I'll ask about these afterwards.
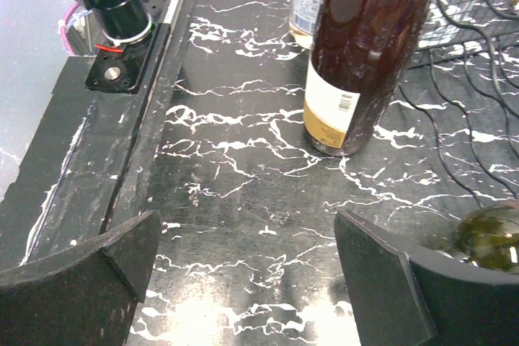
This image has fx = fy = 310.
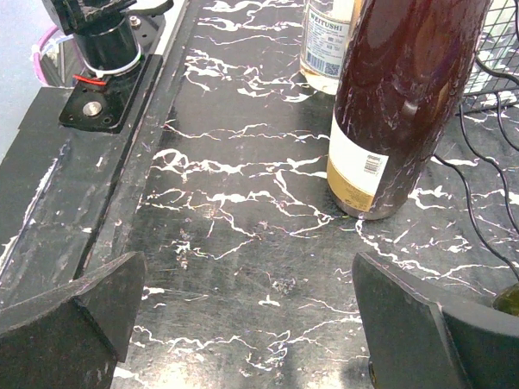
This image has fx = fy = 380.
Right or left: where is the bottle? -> Right
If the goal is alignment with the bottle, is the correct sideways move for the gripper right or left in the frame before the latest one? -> Right
